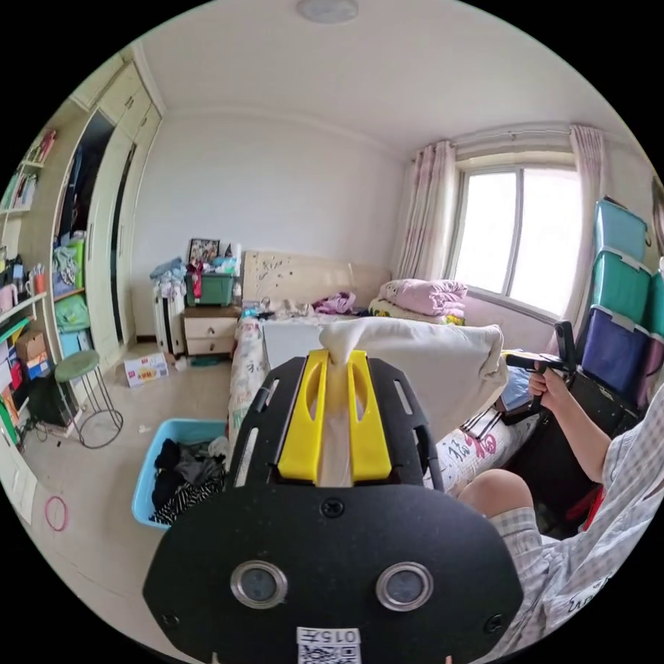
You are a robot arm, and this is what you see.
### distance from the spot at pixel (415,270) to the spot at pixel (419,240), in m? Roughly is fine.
0.4 m.

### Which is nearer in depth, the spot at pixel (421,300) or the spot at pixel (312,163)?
The spot at pixel (421,300).

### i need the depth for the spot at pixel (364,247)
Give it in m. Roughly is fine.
2.5 m.

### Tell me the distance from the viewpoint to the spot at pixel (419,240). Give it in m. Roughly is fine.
2.1 m.

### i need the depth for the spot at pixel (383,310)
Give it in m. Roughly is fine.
1.9 m.

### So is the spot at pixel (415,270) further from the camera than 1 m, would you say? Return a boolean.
True

